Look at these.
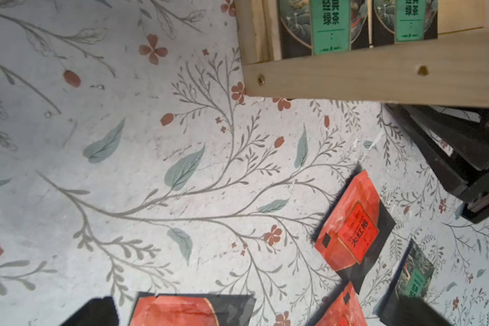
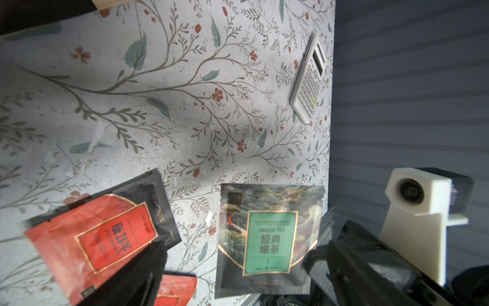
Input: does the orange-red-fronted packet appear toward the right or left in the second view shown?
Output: Left.
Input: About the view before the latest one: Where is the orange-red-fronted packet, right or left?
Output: Right.
